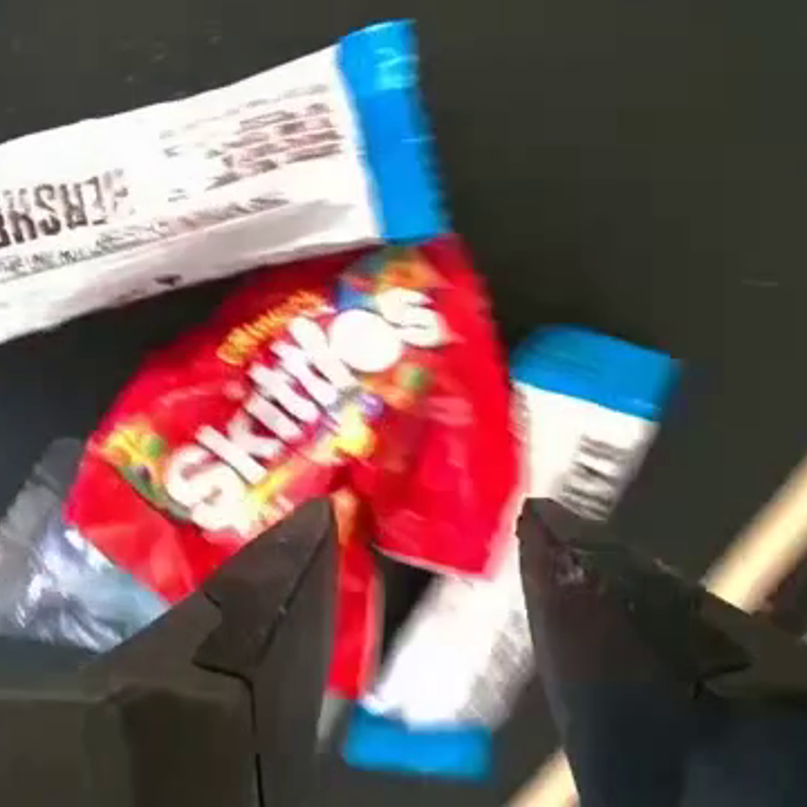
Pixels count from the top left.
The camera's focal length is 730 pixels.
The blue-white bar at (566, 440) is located 37mm from the end effector's fingertips.
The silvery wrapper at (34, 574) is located 77mm from the end effector's fingertips.
